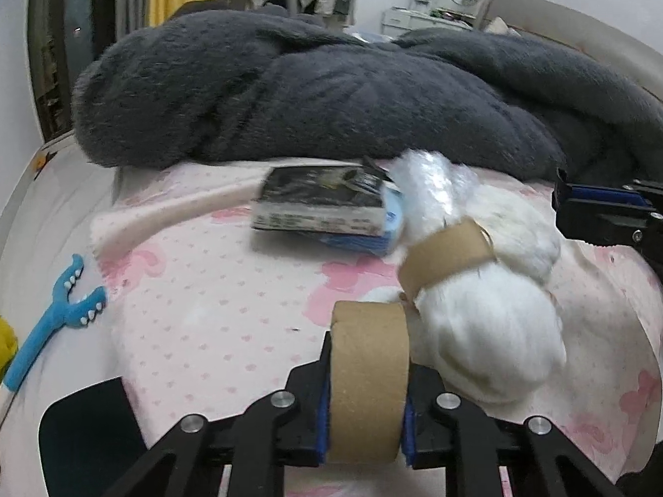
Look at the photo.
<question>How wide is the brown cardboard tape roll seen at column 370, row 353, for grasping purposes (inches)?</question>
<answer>0.8</answer>
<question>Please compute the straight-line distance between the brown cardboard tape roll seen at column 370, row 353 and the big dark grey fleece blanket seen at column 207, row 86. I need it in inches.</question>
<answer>9.1</answer>
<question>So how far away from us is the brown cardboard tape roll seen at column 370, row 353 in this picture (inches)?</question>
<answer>3.3</answer>
